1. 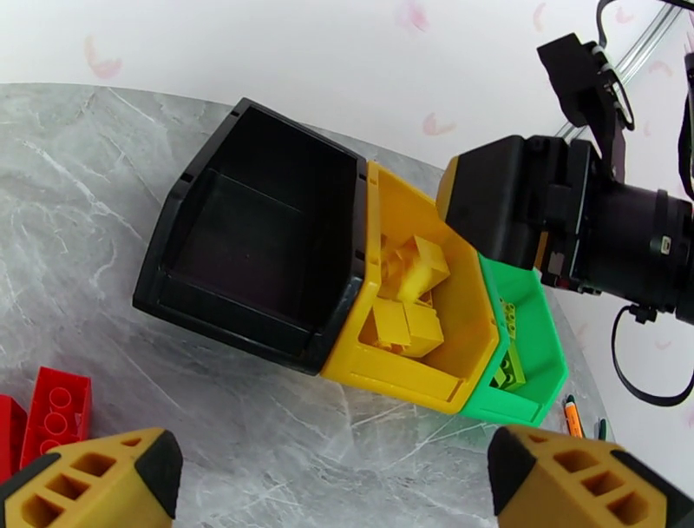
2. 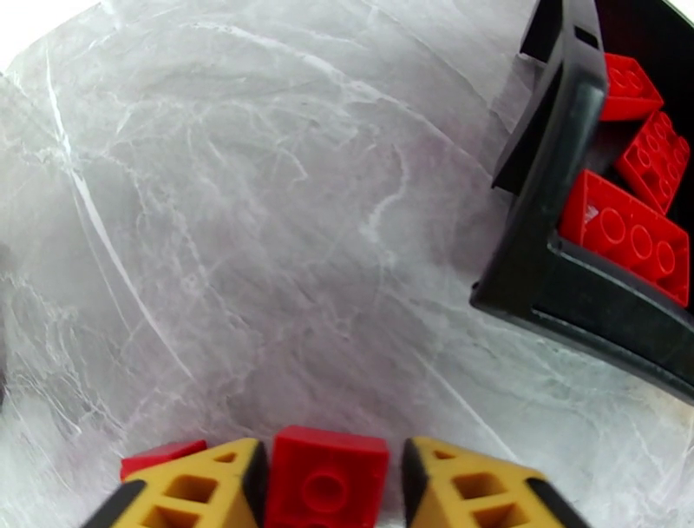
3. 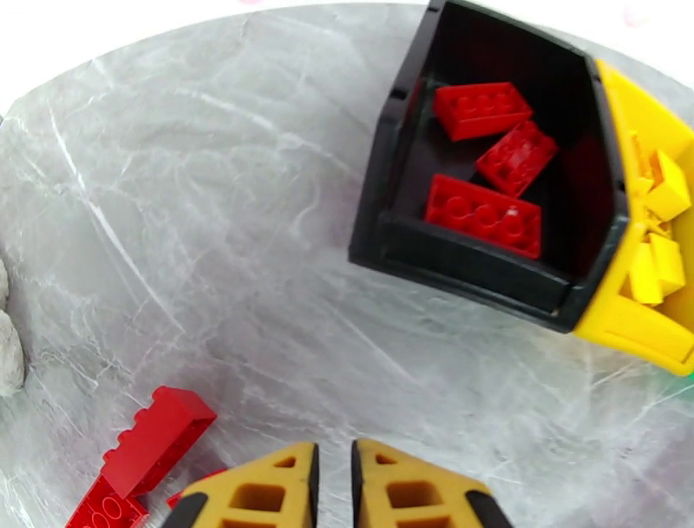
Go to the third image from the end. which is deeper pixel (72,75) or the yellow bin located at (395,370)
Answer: pixel (72,75)
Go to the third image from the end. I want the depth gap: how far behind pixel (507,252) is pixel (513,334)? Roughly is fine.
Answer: Depth difference is 17 centimetres.
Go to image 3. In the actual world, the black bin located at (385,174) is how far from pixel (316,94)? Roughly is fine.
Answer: Best guess: 14 centimetres.
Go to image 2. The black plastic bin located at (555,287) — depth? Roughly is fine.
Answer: It's roughly 8 centimetres from the lens.
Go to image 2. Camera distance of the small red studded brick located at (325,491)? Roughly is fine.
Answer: About 8 centimetres from the camera.
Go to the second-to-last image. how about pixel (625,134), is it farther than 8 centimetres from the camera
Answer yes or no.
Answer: yes
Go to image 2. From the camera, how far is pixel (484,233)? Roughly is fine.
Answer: Depth: 12 centimetres.
